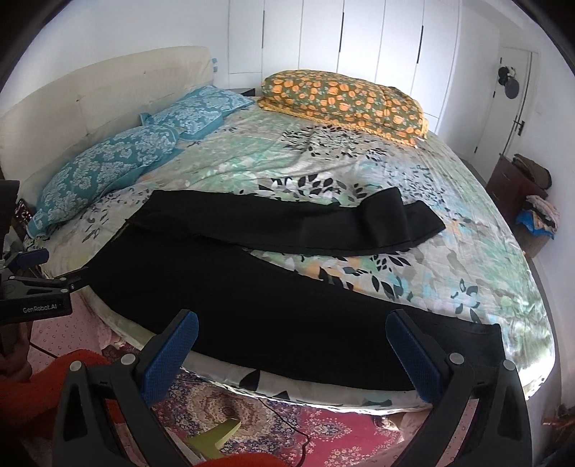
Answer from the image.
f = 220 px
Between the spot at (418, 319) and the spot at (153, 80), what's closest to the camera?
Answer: spot at (418, 319)
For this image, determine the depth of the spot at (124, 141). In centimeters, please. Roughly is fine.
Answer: 64
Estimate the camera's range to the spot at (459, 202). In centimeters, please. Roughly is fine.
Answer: 64
